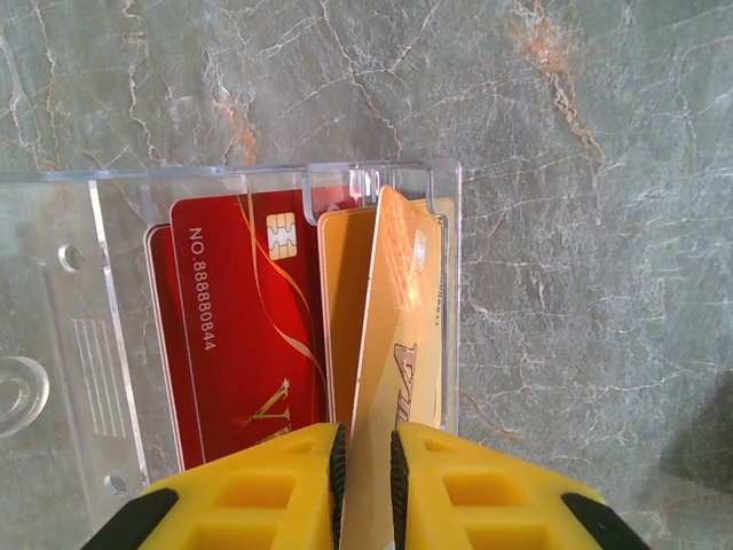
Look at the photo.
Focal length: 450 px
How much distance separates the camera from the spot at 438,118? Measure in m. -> 0.140 m
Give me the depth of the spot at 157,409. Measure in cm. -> 20.1 cm
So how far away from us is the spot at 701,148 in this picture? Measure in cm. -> 12.3 cm
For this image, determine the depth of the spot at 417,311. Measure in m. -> 0.116 m
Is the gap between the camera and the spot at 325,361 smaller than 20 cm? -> Yep
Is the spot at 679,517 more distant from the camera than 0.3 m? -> Nope
